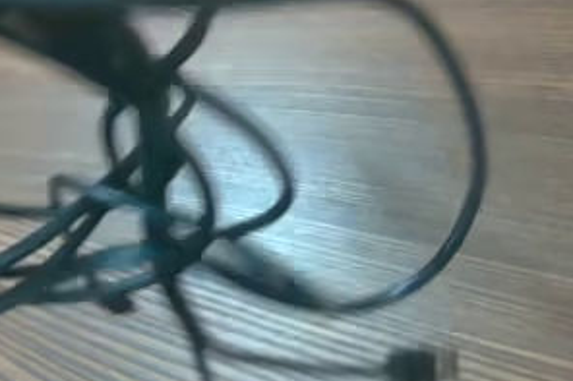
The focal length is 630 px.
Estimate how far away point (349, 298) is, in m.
0.317
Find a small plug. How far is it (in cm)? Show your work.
Location: (421, 368)
Edge pixels: (384, 369), (457, 369)
Size in the image = 457 - 384 = 73 px
Real size ~ 3.4 cm
Depth = focal length * real size / size in the image = 630 * 3.4 / 73 = 29.3 cm
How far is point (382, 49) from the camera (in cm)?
36.0
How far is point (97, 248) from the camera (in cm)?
41.6
